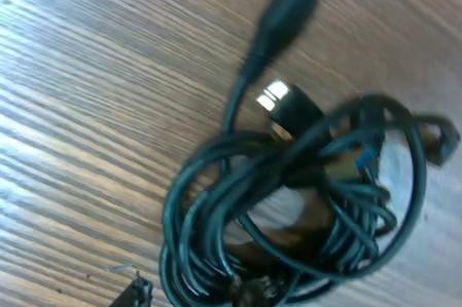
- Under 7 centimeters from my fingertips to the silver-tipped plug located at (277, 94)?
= nope
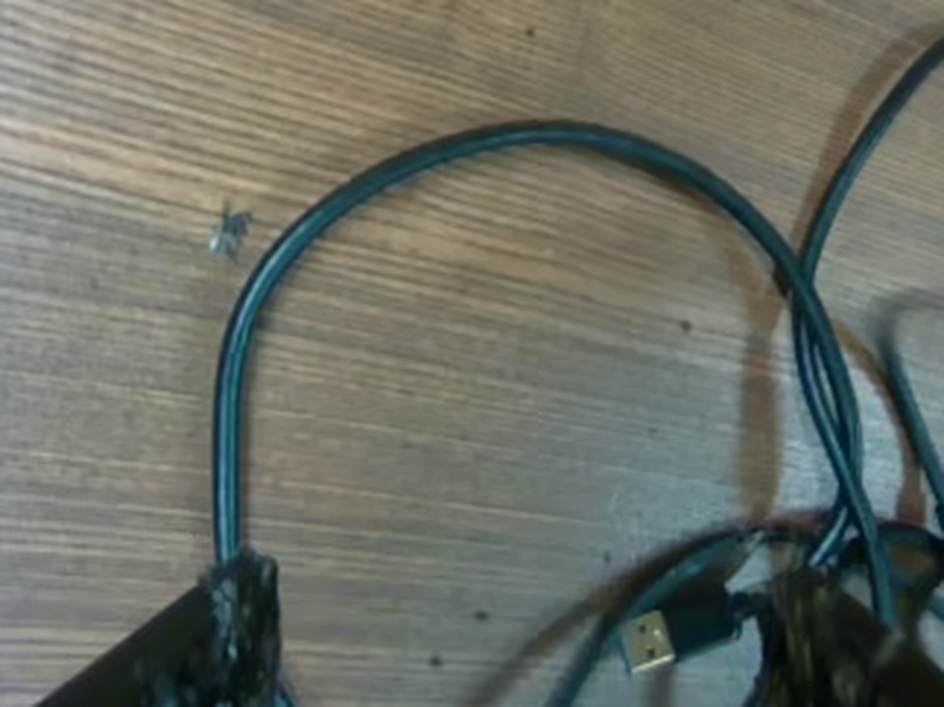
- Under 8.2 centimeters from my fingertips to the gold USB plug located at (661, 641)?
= nope
